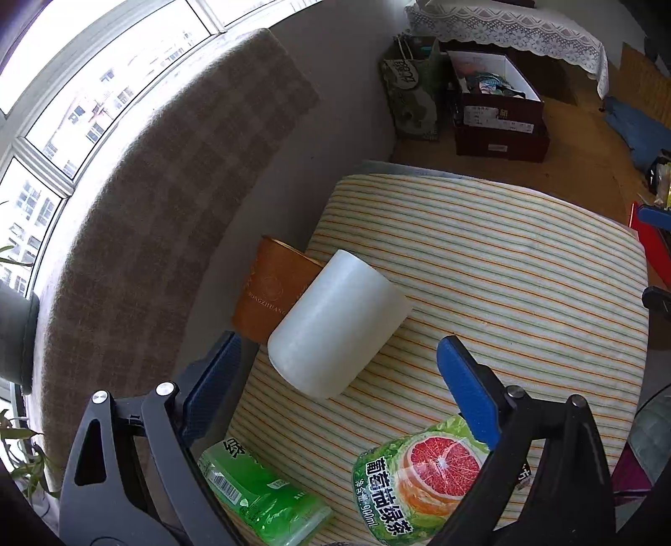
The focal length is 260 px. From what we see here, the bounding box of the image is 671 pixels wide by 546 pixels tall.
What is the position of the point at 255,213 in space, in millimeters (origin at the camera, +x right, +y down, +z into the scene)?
(-85, -57, 261)

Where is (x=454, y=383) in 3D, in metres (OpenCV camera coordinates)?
(0.048, 0.047, 0.089)

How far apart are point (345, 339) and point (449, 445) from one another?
0.311ft

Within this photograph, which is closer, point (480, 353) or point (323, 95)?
point (480, 353)

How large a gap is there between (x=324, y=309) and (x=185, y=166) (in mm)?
161

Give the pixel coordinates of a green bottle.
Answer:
(260, 492)

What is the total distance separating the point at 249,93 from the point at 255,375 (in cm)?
28.4

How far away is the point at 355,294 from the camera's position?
0.163 meters

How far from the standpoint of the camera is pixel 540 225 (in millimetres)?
198

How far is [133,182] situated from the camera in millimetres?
139

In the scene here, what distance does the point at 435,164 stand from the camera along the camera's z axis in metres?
0.566

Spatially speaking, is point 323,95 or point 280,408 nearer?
point 280,408

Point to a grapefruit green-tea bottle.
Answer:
(420, 475)

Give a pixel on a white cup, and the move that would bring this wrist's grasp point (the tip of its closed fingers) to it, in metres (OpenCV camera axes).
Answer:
[336, 326], offset (0.000, 0.002, 0.031)

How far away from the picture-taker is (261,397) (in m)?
0.226

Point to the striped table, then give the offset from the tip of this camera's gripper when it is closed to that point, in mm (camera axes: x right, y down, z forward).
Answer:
(524, 269), offset (172, -33, 60)

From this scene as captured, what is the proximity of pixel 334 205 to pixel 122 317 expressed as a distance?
9.60 inches

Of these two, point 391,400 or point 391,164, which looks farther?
point 391,164

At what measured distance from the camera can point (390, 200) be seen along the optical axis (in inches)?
10.44

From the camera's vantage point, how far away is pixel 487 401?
0.210ft

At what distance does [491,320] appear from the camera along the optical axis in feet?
0.614

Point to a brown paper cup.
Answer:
[273, 294]
